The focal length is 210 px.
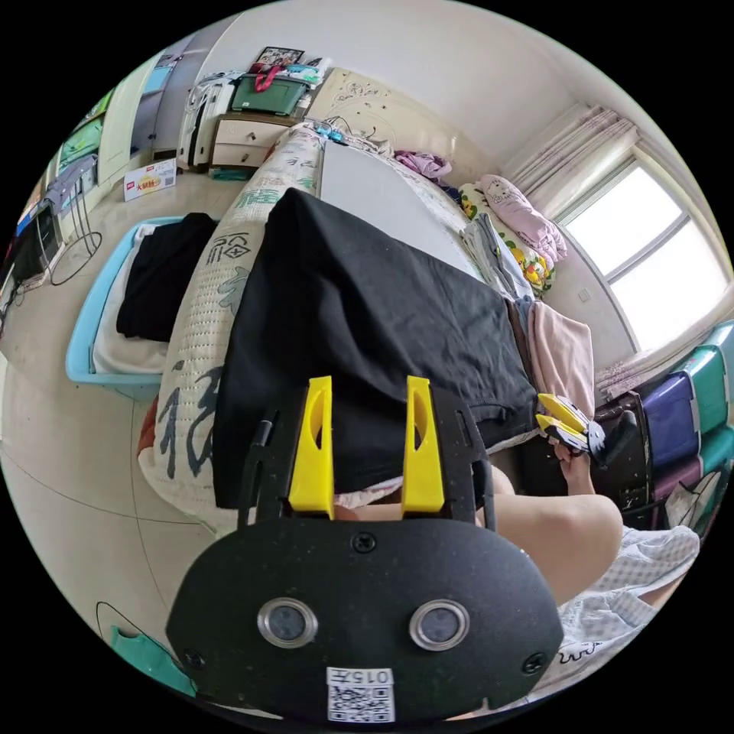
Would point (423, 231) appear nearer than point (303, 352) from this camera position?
No

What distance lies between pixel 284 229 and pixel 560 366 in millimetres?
705

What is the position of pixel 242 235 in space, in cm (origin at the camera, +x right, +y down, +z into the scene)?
(-18.3, -19.9, 24.0)

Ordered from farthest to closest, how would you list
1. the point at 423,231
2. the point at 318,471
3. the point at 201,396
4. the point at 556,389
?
the point at 423,231, the point at 556,389, the point at 201,396, the point at 318,471

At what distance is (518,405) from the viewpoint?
334mm

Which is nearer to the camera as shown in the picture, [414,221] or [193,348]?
[193,348]

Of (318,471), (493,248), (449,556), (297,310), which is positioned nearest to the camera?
(449,556)

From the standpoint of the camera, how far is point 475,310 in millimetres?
382

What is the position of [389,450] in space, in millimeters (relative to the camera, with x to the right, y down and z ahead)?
(19, 72, 192)

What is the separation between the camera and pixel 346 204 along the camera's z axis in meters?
0.390

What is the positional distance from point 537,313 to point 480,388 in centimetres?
42.6

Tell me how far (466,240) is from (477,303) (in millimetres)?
535

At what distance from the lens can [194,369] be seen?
0.153 m

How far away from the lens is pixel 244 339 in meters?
0.173

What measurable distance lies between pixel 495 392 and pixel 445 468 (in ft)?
0.975

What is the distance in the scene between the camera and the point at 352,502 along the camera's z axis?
177 millimetres

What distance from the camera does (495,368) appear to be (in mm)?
333

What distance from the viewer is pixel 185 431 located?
5.19 inches

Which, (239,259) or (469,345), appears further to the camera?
(469,345)

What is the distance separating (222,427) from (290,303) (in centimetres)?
13.3

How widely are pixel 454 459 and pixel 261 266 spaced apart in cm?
26.1

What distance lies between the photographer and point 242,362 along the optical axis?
16.5 cm

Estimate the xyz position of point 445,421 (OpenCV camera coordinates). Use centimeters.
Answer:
(3.3, 2.1, 8.8)
